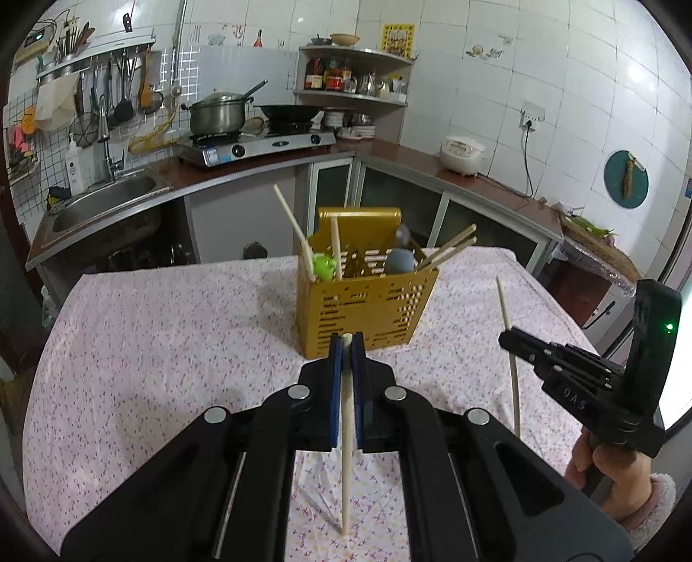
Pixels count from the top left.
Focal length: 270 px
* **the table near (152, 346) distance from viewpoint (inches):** 11
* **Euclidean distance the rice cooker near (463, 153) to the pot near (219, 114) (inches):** 45
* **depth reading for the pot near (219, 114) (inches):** 32
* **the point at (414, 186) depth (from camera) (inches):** 48
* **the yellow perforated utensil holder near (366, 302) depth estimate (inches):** 11
